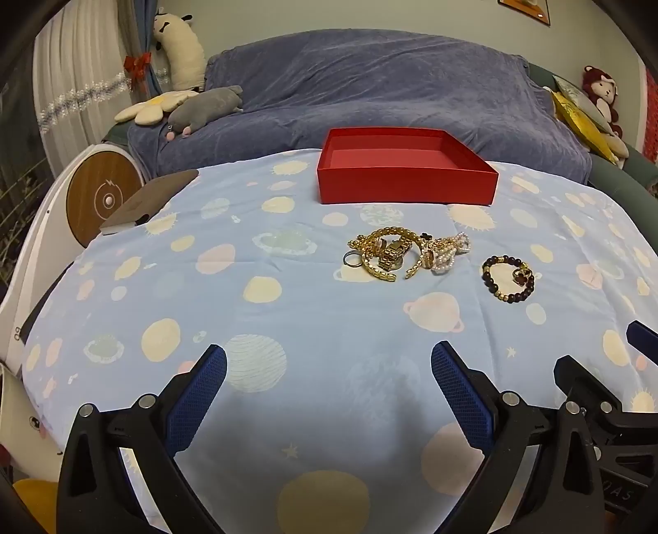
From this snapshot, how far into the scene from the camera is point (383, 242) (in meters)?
0.241

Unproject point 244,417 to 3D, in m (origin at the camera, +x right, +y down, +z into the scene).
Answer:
(-0.055, 0.091, 0.139)

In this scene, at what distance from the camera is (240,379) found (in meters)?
0.160

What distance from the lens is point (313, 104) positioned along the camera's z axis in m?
1.005

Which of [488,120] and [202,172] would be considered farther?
[488,120]

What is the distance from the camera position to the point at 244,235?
283 mm

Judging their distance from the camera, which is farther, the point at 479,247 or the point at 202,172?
the point at 202,172

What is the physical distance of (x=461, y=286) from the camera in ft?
0.668

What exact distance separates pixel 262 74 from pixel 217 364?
160.4cm

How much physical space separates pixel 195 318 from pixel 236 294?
1.71 inches

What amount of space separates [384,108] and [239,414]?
3.456 feet

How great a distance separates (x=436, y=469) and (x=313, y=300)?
0.156 metres

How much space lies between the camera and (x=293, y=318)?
0.638 ft

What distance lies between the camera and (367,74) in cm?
95.1

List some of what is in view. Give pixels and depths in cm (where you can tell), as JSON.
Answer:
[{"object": "dark beaded bracelet", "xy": [508, 279]}, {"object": "blue planet-print cloth", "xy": [247, 288], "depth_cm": 22.2}, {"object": "empty red box", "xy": [407, 181], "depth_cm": 28.6}, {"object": "purple blanket", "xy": [370, 90], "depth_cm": 97.5}]

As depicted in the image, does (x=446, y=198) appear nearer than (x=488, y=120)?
Yes

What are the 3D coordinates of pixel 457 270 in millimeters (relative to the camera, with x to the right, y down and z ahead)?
(119, -5, 218)

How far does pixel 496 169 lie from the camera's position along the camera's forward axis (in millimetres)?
400
